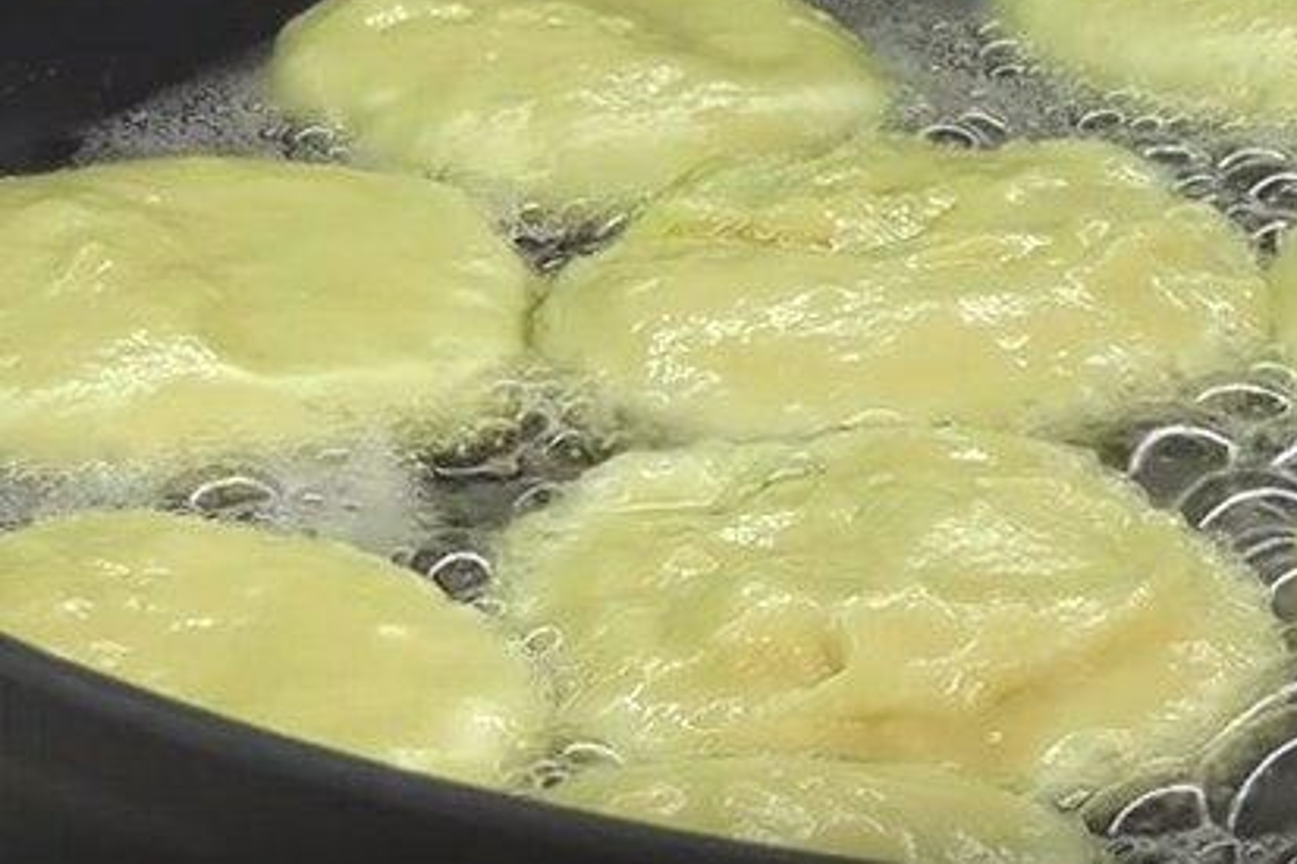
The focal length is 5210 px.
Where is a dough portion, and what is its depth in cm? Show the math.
Position in the image: (887, 604)
Edges: (504, 573), (1276, 636)
Span in pixels = √((1276 - 504)² + (636 - 573)²) = 775 px
Actual span ≈ 7.3 cm
Distance = focal length × actual span / span in pixels = 5210 × 7.3 / 775 = 49.1 cm
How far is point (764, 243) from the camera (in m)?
0.55
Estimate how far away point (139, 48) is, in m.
0.60
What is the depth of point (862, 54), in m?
0.60
